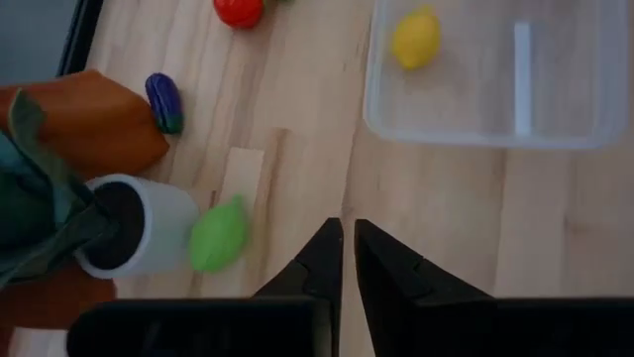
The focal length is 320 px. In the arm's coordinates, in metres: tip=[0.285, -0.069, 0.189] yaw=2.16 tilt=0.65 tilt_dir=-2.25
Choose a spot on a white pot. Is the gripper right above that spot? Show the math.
White pot: at (170, 208)
Where the gripper would land: (379, 258)
Gap right in the picture ≈ -0.195 m
Gap up in the picture ≈ 0.048 m
Picture right, in the arm's axes = (cos(yaw), sin(yaw)) = (cos(2.16), sin(2.16)) = (-0.556, 0.831)
Picture up, in the arm's axes = (-sin(yaw), cos(yaw)) = (-0.831, -0.556)
Move = gap right · picture right + gap up · picture up = -0.195 · (-0.556, 0.831) + 0.048 · (-0.831, -0.556) = (0.069, -0.189) m
Target = tip + move = (0.285, -0.069) + (0.069, -0.189) = (0.354, -0.258) m
Length of the move = √(0.069² + (-0.189)²) = 0.201 m
Lined up (within 0.02 m)? 0.201 ≥ 0.02, so no
